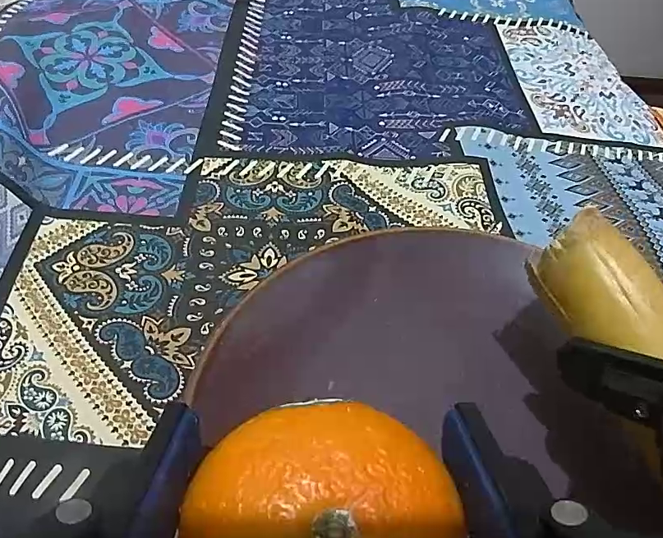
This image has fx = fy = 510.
camera proximity the blue patchwork cloth @ (158, 149) vs the dark purple plate @ (389, 314): the dark purple plate
the point at (358, 192) depth value: 25.7 cm
additional distance the point at (540, 29) beyond the point at (384, 356): 19.5 cm
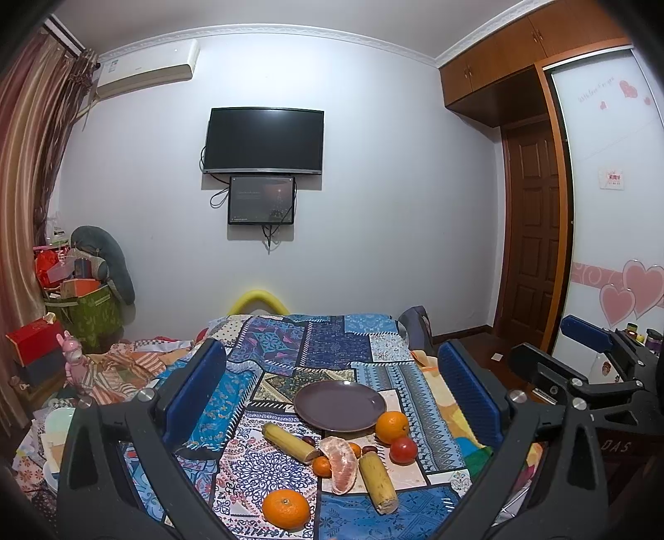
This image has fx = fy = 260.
camera proximity the TV @ (266, 141) vs the peeled pomelo segment @ (341, 463): the peeled pomelo segment
the point at (463, 89) depth value: 141.6 cm
additional distance the point at (439, 90) beyond the empty purple plate @ (339, 405): 115.4 cm
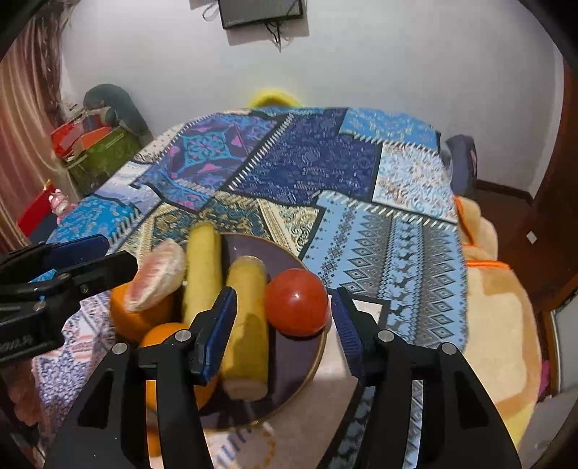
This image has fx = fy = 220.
camera proximity the pink pomelo wedge @ (158, 278) vs the point at (315, 124): the pink pomelo wedge @ (158, 278)
the red tomato @ (296, 302) depth value: 14.2 cm
additional distance the point at (269, 53) beyond the dark plate @ (289, 375): 68.7 cm
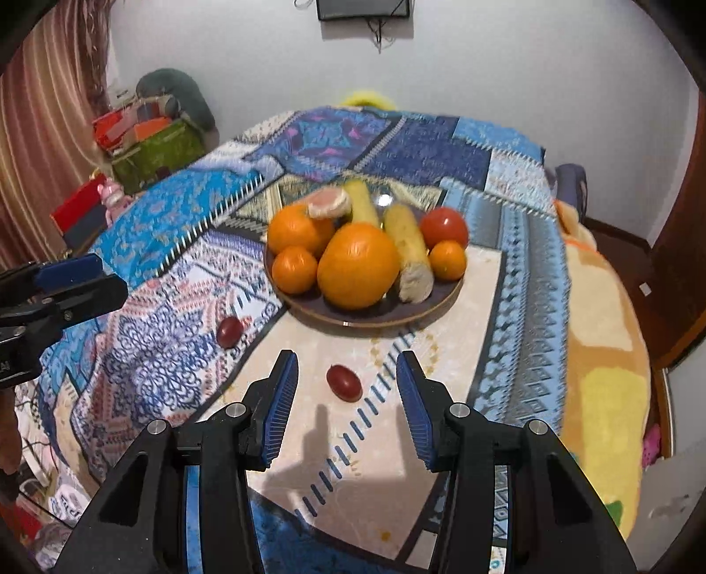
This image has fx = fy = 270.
camera proximity the brown plate @ (436, 304) vs the point at (285, 395): the point at (285, 395)
the tomato @ (443, 227) depth value: 23.0 cm
additional distance the point at (121, 240) beyond the point at (412, 472): 15.3 cm
